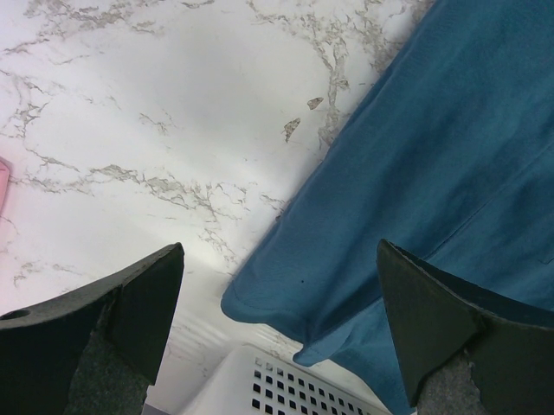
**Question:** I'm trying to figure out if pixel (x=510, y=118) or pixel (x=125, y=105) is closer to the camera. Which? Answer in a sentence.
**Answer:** Out of pixel (x=510, y=118) and pixel (x=125, y=105), closest to the camera is pixel (x=510, y=118).

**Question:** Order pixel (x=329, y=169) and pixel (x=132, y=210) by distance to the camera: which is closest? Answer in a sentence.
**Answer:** In the depth comparison of pixel (x=329, y=169) and pixel (x=132, y=210), the closer one is pixel (x=329, y=169).

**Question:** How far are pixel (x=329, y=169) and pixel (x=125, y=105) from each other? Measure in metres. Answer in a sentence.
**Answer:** As the crow flies, pixel (x=329, y=169) to pixel (x=125, y=105) is 0.131 meters.

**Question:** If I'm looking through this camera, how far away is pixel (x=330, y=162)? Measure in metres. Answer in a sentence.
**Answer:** The picture puts pixel (x=330, y=162) at a depth of 0.196 meters.

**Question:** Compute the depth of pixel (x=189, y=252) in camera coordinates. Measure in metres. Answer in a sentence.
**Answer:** The distance between the camera and pixel (x=189, y=252) comes out to 0.258 meters.

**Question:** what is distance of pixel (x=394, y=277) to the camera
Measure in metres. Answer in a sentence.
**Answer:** The estimated depth of pixel (x=394, y=277) from the camera is 0.127 meters.

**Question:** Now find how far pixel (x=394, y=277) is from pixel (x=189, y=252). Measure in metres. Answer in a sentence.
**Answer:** The distance from pixel (x=189, y=252) to pixel (x=394, y=277) is 0.173 meters.

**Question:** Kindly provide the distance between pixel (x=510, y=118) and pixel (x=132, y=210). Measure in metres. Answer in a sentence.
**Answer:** The vector from pixel (x=510, y=118) to pixel (x=132, y=210) has a length of 0.244 meters.

